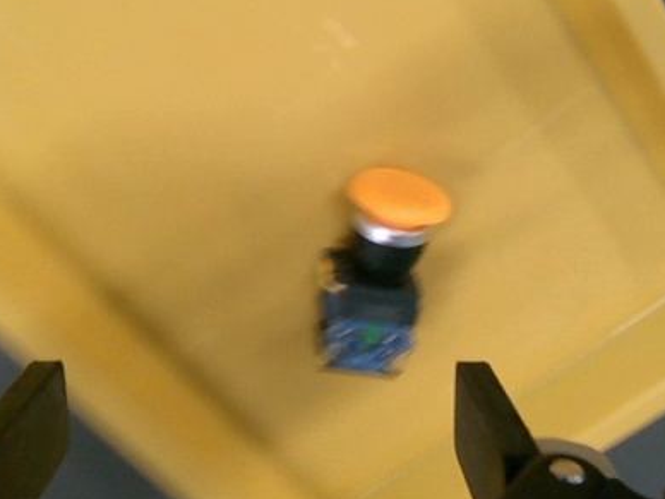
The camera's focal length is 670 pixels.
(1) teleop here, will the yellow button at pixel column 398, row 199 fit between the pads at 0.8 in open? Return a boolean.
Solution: False
